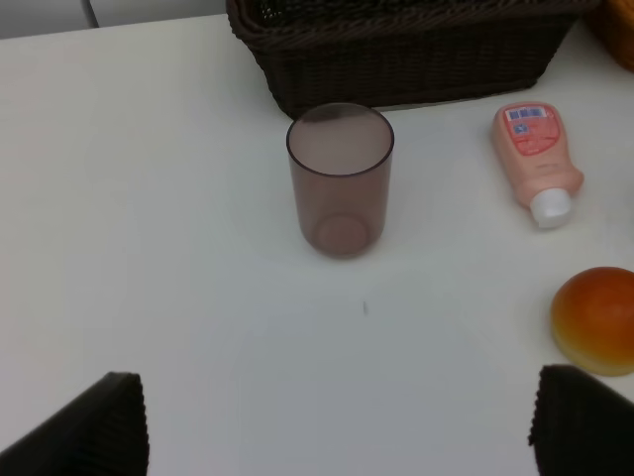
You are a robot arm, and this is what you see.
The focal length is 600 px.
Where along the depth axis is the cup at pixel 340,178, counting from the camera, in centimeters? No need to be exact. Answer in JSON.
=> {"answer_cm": 36}
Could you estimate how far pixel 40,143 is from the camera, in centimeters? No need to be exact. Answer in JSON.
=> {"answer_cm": 52}
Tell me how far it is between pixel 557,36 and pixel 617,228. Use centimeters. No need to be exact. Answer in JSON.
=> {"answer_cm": 16}
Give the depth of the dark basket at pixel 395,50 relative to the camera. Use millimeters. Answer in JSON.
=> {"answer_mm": 467}
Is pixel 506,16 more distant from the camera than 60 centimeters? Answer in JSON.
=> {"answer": false}
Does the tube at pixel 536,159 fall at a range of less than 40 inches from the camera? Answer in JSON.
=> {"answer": true}
